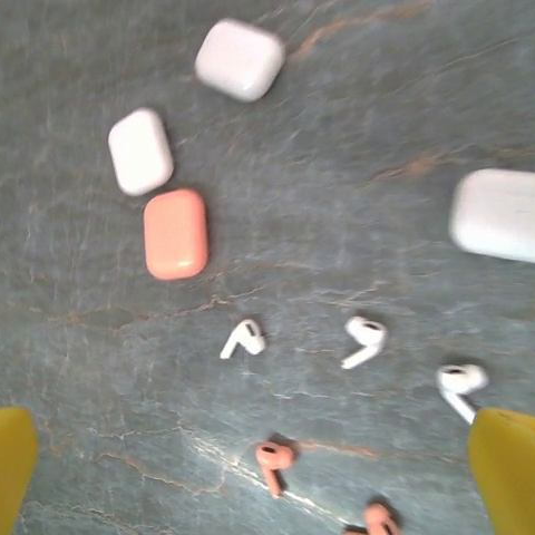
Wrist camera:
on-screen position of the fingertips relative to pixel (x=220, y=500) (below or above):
above
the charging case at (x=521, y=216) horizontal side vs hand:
right
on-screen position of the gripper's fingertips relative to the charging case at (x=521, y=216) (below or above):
below
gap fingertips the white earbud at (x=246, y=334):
175 mm
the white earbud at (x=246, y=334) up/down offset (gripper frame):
84 mm down
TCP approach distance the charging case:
133 mm
